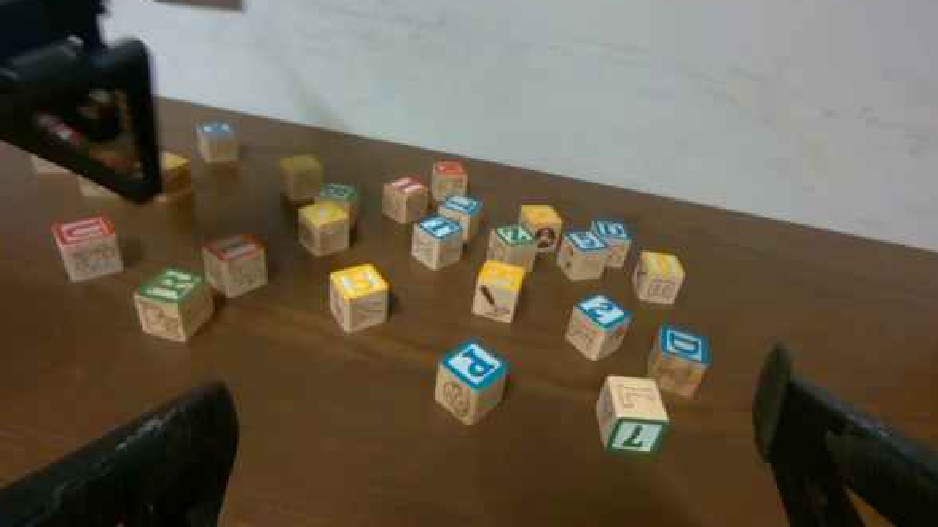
<question>If the photo were rotated 180 degrees, which side of the yellow block at pixel (502,274) would the cube at pixel (360,290) be on, right or left?</question>
<answer>right</answer>
<question>Panning a tight window horizontally from the cube at pixel (360,290) toward the yellow block at pixel (502,274): is that a pan to the right or left?</question>
<answer>right</answer>
